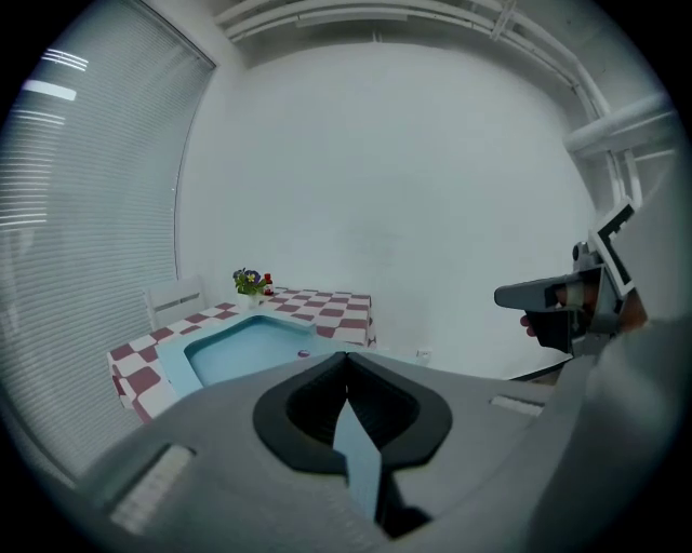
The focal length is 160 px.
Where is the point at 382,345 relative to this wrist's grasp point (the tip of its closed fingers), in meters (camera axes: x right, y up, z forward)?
(0.201, -0.342, 0.748)

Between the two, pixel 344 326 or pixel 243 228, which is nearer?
pixel 344 326

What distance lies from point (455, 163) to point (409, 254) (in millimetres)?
549

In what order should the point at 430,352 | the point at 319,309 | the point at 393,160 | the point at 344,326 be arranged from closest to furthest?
1. the point at 344,326
2. the point at 319,309
3. the point at 393,160
4. the point at 430,352

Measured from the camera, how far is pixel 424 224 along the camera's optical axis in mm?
725

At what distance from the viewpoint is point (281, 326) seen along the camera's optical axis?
42.9cm

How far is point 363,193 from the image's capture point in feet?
2.440

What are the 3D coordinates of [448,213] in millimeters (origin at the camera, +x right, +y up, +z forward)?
(509, 303, 697)

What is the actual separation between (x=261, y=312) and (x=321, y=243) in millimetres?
481

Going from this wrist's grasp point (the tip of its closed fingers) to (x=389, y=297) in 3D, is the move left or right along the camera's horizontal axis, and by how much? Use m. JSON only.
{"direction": "right", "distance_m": 0.220}

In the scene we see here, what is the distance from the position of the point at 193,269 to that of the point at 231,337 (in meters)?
0.750

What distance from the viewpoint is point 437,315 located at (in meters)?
0.786

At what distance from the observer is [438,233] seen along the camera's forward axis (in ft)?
2.367

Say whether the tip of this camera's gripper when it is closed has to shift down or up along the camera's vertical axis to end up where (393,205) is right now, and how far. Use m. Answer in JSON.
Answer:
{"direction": "up", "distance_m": 0.387}

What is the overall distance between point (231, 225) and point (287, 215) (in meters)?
0.395

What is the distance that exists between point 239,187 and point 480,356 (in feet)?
6.005

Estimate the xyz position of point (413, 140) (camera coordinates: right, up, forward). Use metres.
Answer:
(0.351, 0.686, 0.658)

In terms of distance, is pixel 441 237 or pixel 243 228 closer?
pixel 441 237

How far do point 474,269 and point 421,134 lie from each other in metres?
0.759

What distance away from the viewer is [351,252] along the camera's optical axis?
2.622ft

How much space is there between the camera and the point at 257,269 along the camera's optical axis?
0.892m

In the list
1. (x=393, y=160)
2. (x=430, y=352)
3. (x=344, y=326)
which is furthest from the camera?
(x=430, y=352)

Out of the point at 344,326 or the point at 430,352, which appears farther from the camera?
the point at 430,352

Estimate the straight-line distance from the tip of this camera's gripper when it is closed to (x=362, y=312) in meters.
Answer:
0.479

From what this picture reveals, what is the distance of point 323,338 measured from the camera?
0.401 meters

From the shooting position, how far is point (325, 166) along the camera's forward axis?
74.5 cm

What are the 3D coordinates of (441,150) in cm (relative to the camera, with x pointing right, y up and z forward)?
(49.7, 64.0, 64.4)
